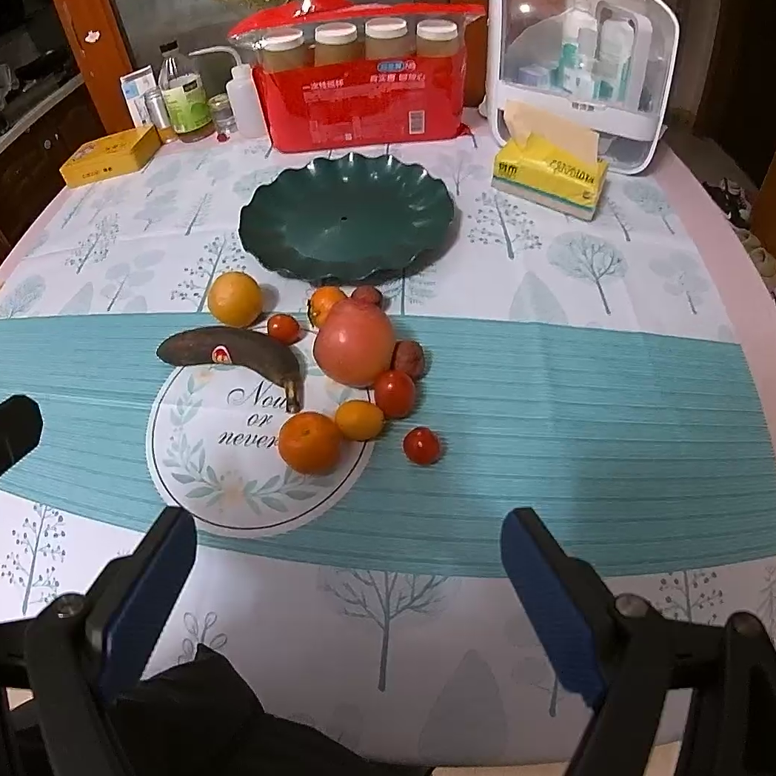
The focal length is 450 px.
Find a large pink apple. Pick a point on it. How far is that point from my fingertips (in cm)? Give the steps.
Where the fingertips would meet: at (351, 513), depth ~ 12.9 cm
Large pink apple: at (352, 341), depth ~ 33.9 cm
Forward = object depth - fingertip depth = 33.9 - 12.9 = 21.0 cm
Right of the fingertips ~ 0.2 cm
Down from the fingertips ~ -7.2 cm
Straight-line distance = sqrt(forward**2 + right**2 + down**2) = sqrt(21.0**2 + 0.2**2 + (-7.2)**2) = 22.2 cm
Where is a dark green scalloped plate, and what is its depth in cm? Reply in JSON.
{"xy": [346, 223], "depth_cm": 49.1}
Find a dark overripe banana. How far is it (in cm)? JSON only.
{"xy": [231, 355], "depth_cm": 38.4}
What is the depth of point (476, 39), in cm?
54.8
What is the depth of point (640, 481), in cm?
30.3
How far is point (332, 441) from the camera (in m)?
0.326
